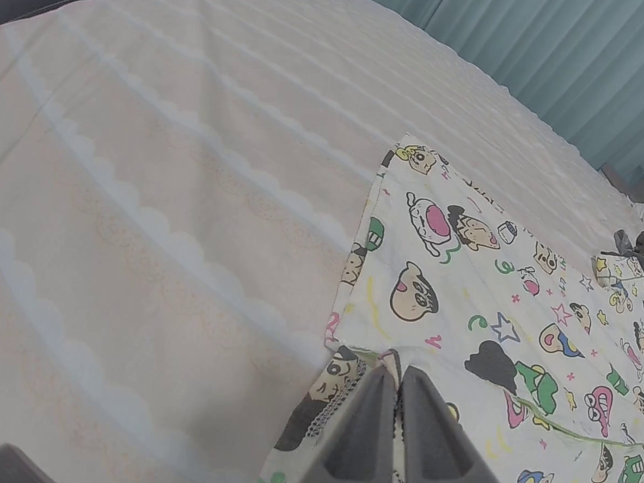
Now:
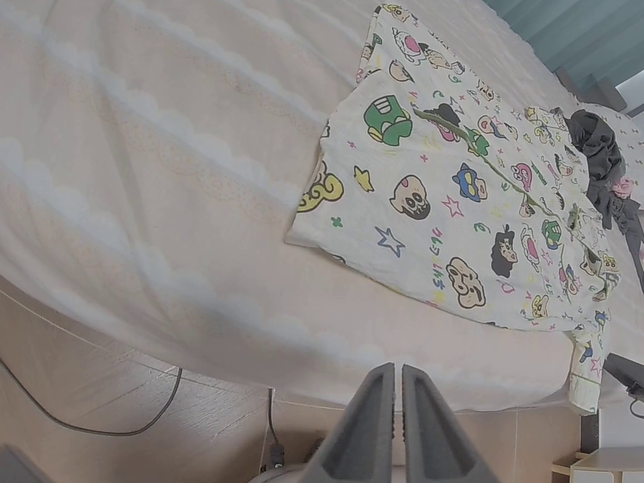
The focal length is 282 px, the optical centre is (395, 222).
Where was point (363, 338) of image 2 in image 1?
out of view
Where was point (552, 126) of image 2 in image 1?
[626, 277]
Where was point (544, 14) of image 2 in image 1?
[585, 110]
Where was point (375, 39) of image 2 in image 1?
[370, 235]
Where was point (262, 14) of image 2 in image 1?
[159, 221]
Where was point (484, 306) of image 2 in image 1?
out of view
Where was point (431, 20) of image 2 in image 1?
[468, 154]
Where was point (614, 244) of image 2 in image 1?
out of view
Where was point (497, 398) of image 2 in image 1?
out of view
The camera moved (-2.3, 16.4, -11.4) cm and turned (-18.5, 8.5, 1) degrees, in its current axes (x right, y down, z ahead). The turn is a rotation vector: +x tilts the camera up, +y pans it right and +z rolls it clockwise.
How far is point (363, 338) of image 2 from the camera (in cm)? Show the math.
Same point in image 1: out of view, so can't triangulate
Depth ≈ 17.5 cm
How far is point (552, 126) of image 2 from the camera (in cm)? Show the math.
Same point in image 1: (626, 277)
Lens distortion: too large to triangulate
Depth ≈ 54.9 cm
